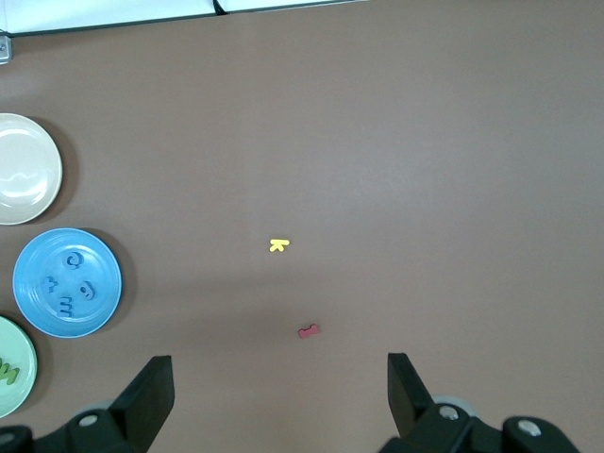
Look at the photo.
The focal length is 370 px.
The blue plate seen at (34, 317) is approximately 200 millimeters in width.
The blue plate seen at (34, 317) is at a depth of 658 millimeters.
